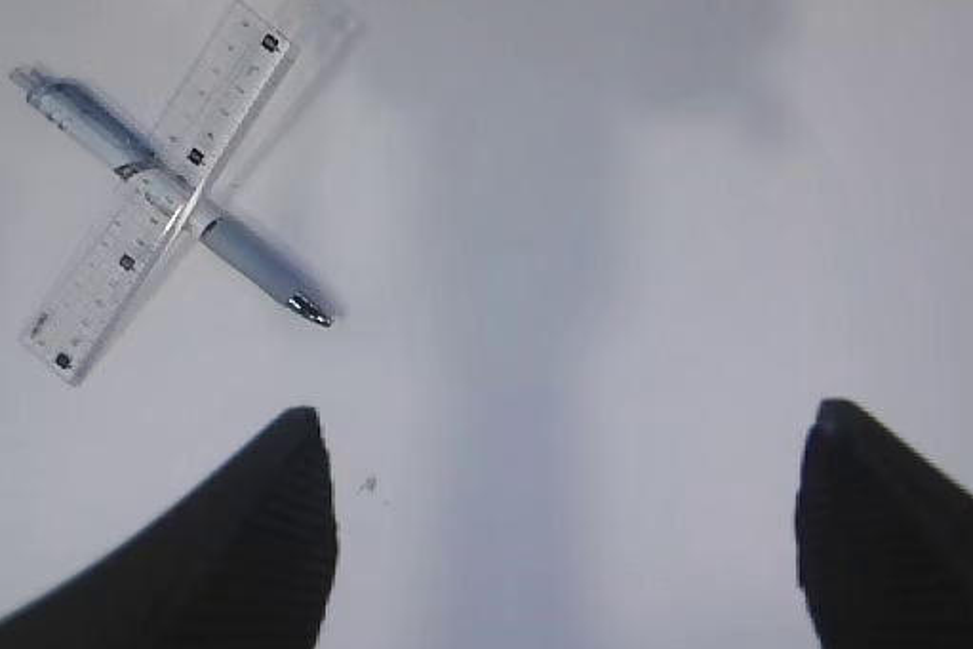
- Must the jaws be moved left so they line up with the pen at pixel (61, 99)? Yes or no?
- Yes.
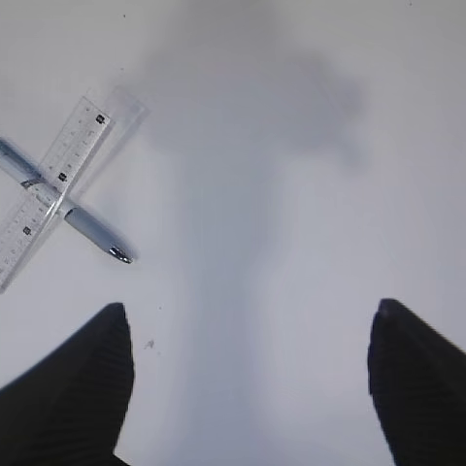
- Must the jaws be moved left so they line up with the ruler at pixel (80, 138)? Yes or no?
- Yes.
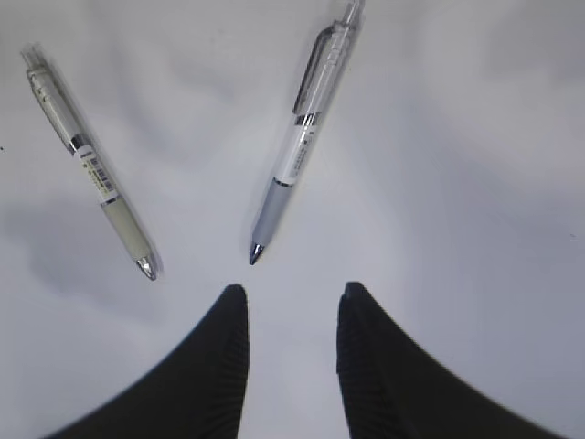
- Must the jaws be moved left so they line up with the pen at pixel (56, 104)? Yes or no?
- Yes.
